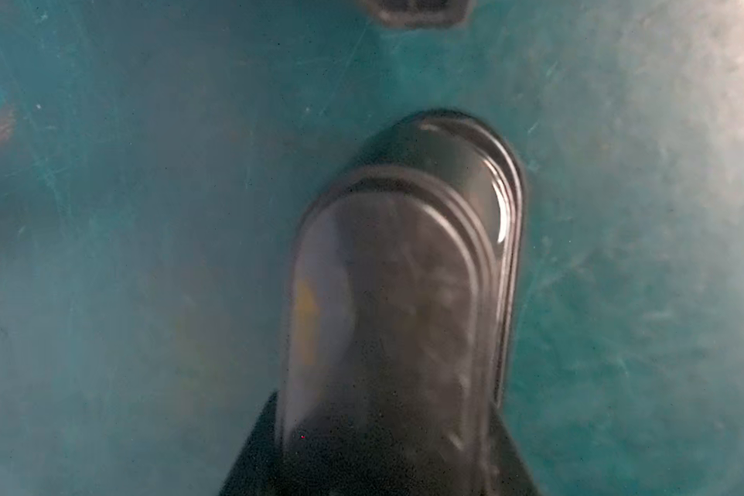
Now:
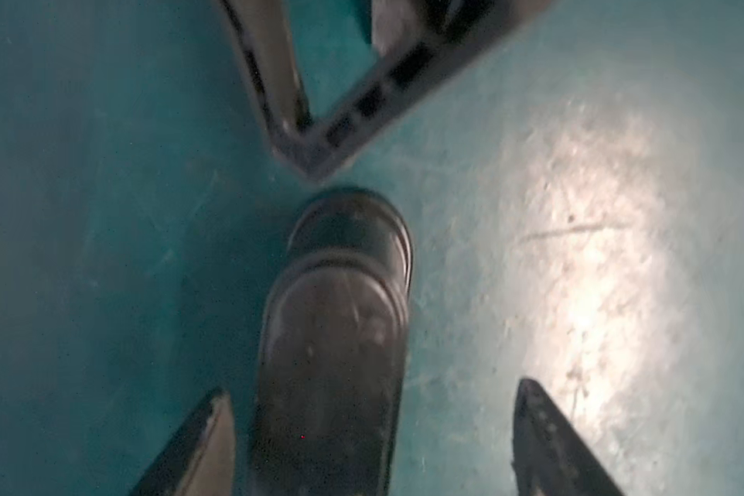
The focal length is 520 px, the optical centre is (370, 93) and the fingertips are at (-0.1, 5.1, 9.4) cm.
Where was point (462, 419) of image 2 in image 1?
[652, 290]
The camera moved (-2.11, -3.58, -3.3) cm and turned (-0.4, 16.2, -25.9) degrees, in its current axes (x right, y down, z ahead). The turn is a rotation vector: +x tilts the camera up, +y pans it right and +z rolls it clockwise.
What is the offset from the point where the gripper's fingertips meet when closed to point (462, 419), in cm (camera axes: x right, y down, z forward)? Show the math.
In image 1: (652, 290)
Lens distortion: small, but non-square pixels can throw off triangulation
Estimated depth ~ 14.9 cm
Right of the camera ~ 2.6 cm
Down from the camera ~ 8.7 cm
Offset = (right, down, depth) - fingertips = (2.6, 8.7, 14.9) - (-0.1, 5.1, 9.4) = (2.7, 3.6, 5.5) cm
Between the fingers? no
